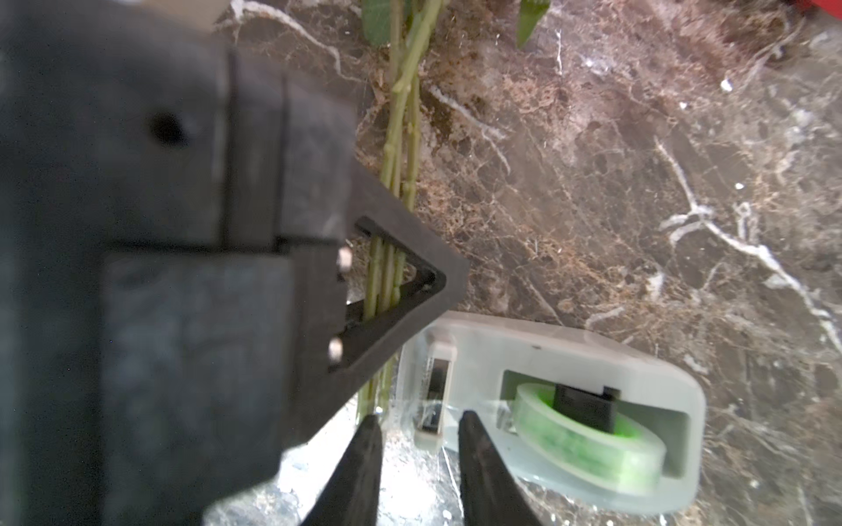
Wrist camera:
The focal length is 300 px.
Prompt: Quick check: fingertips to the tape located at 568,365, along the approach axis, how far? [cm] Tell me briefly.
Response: Estimated 2.4 cm.

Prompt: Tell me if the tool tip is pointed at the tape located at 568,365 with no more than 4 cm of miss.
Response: nope

